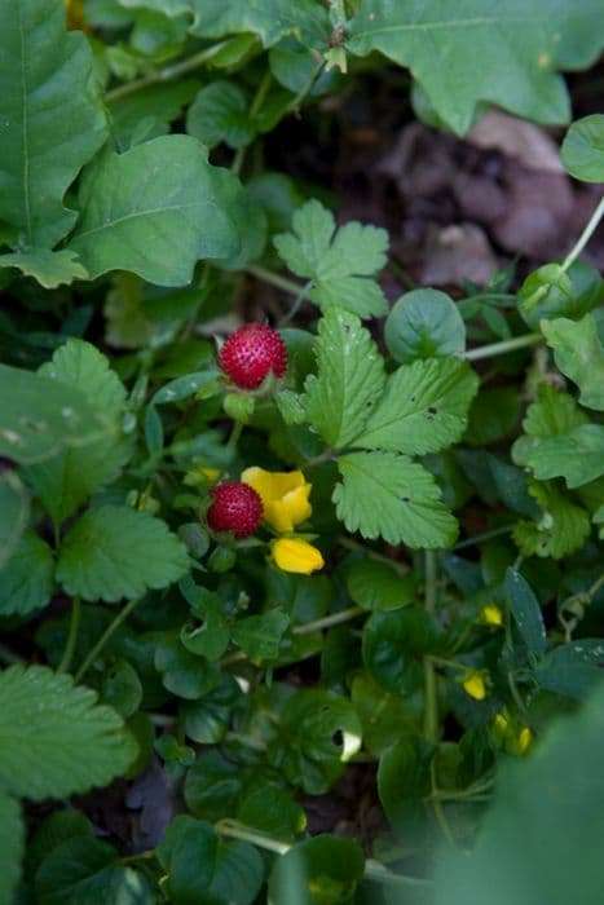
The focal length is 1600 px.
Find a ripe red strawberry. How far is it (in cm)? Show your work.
Location: (254, 356)
Opposite edges: (225, 372), (281, 339)
Apparent size = √((281 - 225)² + (372 - 339)²) = 65 px
True size ≈ 1.2 cm
Distance from the camera = focal length × true size / apparent size = 1600 × 1.2 / 65 = 29.5 cm
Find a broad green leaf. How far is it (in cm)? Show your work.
Location: (154, 212)
Opposite edges: (71, 238), (236, 185)
Apparent size = √((236 - 71)² + (238 - 185)²) = 173 px
True size ≈ 3.4 cm
Distance from the camera = focal length × true size / apparent size = 1600 × 3.4 / 173 = 31.4 cm
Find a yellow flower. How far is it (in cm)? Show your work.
Location: (281, 497)
Opposite edges: (252, 468), (304, 520)
Apparent size = √((304 - 252)² + (520 - 468)²) = 74 px
True size ≈ 1.4 cm
Distance from the camera = focal length × true size / apparent size = 1600 × 1.4 / 74 = 30.3 cm
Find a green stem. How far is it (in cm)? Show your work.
Location: (167, 73)
Opposite edges: (105, 101), (233, 39)
Apparent size = √((233 - 105)² + (101 - 39)²) = 142 px
True size ≈ 3.1 cm
Distance from the camera = focal length × true size / apparent size = 1600 × 3.1 / 142 = 34.9 cm
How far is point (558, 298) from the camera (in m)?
0.318
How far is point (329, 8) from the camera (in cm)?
31.9
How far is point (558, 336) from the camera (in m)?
0.304
